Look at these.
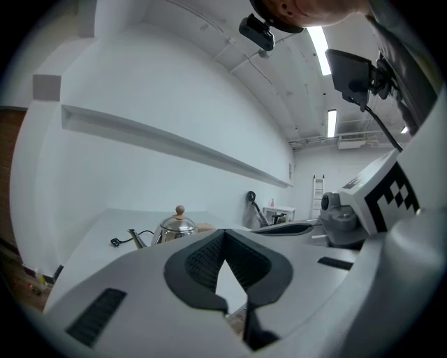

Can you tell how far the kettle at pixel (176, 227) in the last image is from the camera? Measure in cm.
22.4

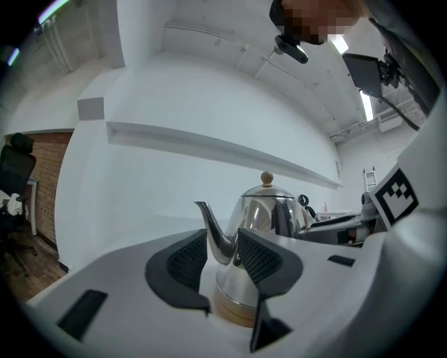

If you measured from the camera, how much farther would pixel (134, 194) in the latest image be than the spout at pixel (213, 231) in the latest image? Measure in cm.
57.5

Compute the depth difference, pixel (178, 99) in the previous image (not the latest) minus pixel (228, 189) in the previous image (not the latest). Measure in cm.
-64.6

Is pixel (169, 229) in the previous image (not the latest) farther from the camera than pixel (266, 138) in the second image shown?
no

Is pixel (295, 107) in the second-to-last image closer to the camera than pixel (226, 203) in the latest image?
no

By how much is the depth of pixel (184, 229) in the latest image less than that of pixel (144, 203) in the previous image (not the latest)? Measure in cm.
28.7

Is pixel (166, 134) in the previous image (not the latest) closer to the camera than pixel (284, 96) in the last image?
yes

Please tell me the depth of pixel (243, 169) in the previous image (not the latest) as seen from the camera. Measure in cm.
173.7

